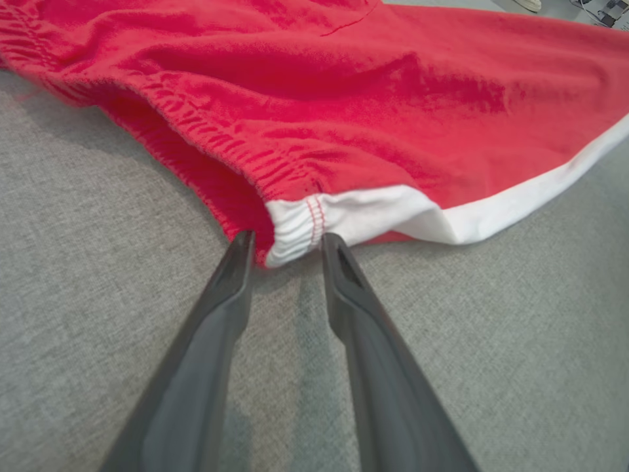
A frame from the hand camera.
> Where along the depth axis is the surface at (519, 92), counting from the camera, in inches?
about 7.4 inches
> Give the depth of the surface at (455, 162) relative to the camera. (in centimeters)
about 15.9 centimeters
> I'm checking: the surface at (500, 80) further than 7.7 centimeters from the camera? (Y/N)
Y
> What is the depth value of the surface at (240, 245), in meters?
about 0.094 meters
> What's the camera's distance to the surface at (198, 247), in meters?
about 0.108 meters
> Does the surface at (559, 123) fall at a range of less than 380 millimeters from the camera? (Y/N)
Y
